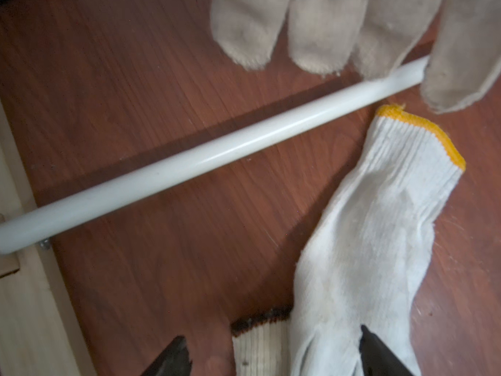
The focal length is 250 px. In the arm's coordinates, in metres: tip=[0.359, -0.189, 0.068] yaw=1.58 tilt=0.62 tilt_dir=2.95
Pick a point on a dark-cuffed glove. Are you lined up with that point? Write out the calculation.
Dark-cuffed glove: at (259, 357)
Where the gripper would land if it went straight down: (267, 312)
Offset right in the picture ~ -0.004 m
Offset up in the picture ~ -0.019 m
Picture right, in the arm's axes = (cos(yaw), sin(yaw)) = (cos(1.58), sin(1.58)) = (-0.009, 1.000)
Picture up, in the arm's axes = (-sin(yaw), cos(yaw)) = (-1.000, -0.009)
Move = offset right * picture right + offset up * picture up = -0.004 * (-0.009, 1.000) + (-0.019) * (-1.000, -0.009) = (0.019, -0.004) m
New position = tip + move = (0.359, -0.189) + (0.019, -0.004) = (0.378, -0.193) m
Distance to move = sqrt(0.019**2 + (-0.004)**2) = 0.019 m
Lined up (within 0.02 m)? 0.019 < 0.02, so yes
